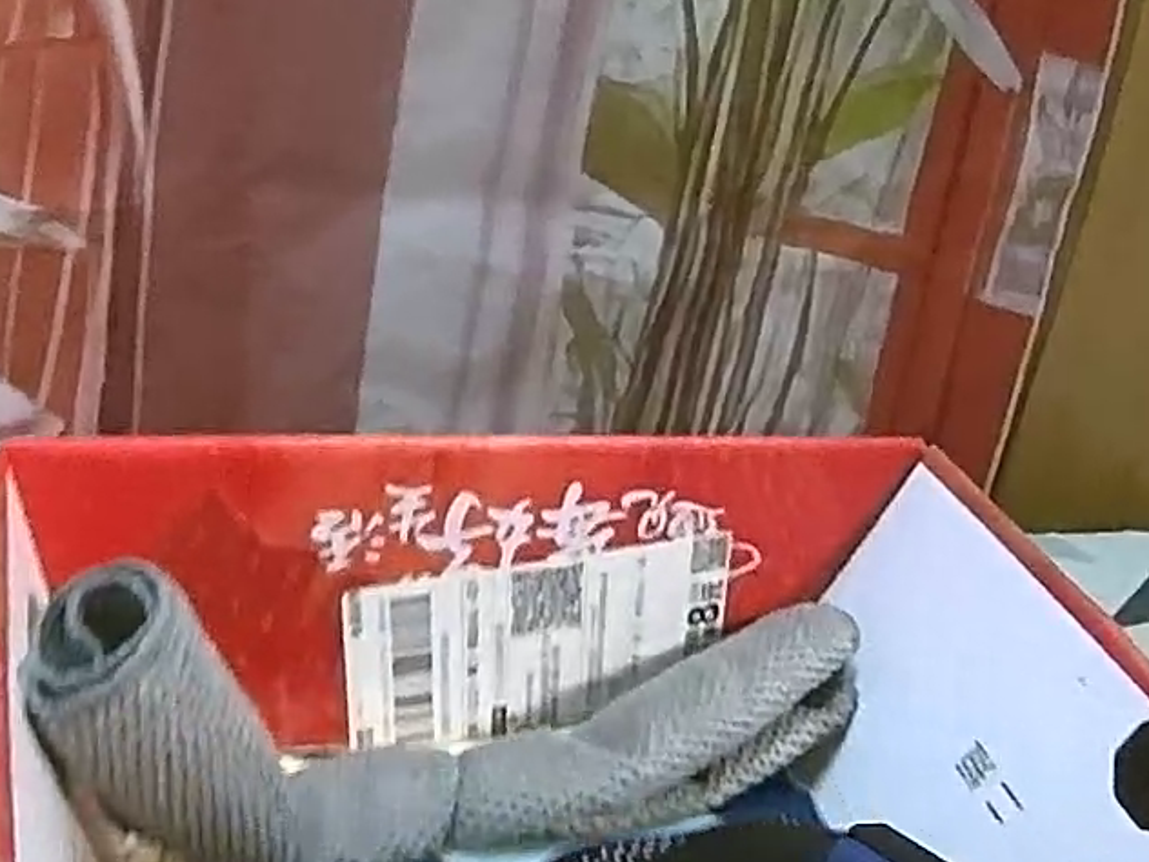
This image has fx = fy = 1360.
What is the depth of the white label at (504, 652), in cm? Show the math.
Actual span ≈ 13.2 cm
Opposite edges: (344, 675), (722, 621)
Apparent span = √((722 − 344)² + (675 − 621)²) = 382 px
Distance from the camera = focal length × actual span ÷ apparent span = 1360 × 13.2 ÷ 382 = 47.0 cm
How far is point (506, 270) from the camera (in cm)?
65.8
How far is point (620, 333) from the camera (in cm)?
68.8
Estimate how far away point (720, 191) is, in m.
0.653
